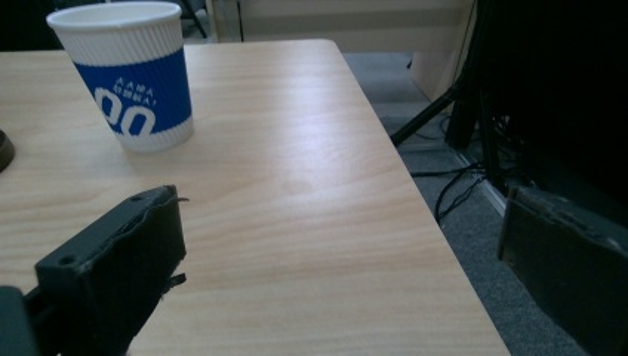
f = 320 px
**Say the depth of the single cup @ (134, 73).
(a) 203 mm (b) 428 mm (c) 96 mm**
(a)

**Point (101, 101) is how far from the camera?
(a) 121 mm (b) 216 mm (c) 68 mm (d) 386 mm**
(b)

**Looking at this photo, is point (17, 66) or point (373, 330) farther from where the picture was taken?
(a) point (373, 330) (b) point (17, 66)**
(b)

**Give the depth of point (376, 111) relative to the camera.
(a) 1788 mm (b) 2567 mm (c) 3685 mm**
(a)

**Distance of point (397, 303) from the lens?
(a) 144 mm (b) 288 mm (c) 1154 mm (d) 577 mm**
(a)

